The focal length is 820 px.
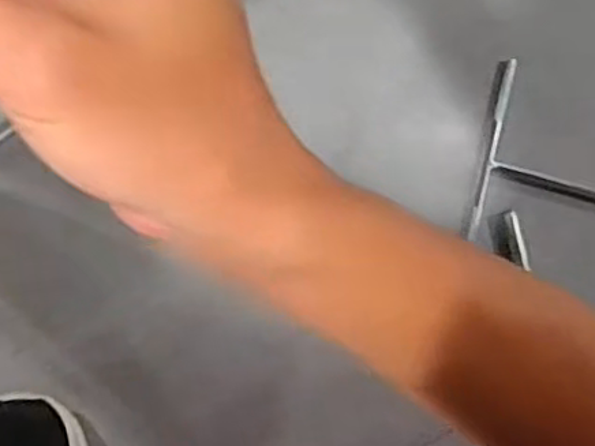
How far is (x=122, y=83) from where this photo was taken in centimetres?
18.4

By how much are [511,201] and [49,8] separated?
1.774 ft

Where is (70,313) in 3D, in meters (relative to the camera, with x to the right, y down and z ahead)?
(-0.175, 0.072, 0.675)

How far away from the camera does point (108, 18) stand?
0.594ft

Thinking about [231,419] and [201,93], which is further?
[231,419]

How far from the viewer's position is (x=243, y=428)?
2.223 ft

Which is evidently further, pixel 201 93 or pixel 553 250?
pixel 553 250

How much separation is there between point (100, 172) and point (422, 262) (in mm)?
97

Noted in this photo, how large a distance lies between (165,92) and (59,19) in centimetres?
2.4

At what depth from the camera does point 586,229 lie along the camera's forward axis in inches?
25.82

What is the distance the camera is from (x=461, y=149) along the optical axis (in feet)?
2.201

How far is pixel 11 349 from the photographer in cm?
67.5

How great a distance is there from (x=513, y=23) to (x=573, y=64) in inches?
2.41

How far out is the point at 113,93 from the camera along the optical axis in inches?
7.25

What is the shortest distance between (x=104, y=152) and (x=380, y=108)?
48.7 centimetres

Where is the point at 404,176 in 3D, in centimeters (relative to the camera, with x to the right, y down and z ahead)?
(8.8, -3.7, 66.6)

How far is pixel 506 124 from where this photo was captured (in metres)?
0.679

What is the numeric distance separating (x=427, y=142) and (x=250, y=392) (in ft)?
0.823

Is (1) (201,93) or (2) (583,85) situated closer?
(1) (201,93)

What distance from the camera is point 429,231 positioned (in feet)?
0.811

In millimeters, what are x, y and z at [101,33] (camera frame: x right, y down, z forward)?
(-39, -38, 181)
